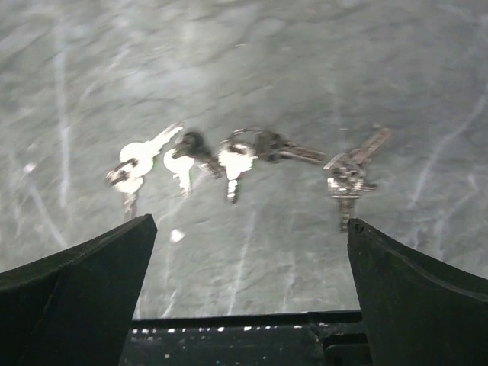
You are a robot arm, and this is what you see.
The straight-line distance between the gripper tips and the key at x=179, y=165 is 7.6 centimeters.
